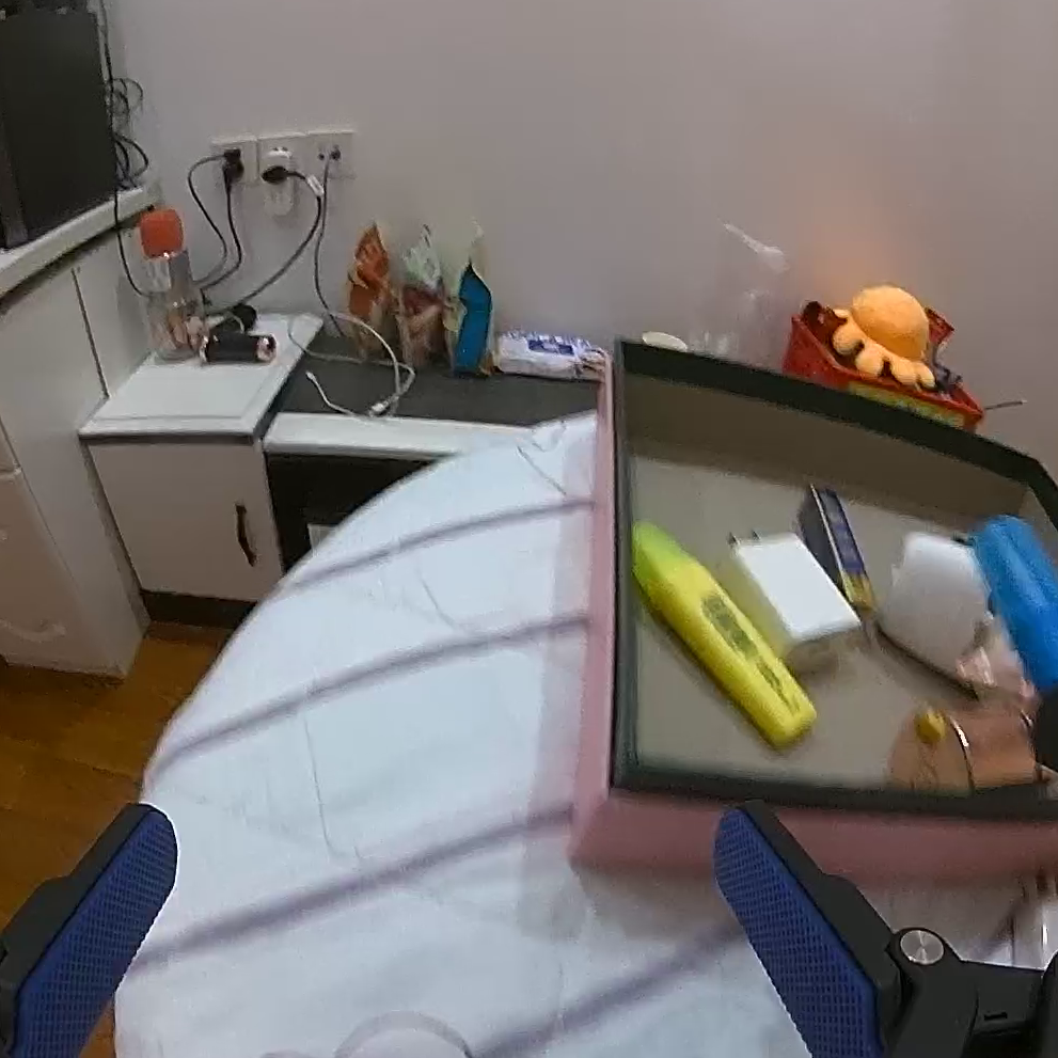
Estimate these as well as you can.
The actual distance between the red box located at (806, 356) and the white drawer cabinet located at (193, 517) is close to 105 centimeters.
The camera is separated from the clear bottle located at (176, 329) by 96 centimeters.
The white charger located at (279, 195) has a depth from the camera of 92 centimeters.
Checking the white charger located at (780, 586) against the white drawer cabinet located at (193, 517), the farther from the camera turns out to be the white drawer cabinet.
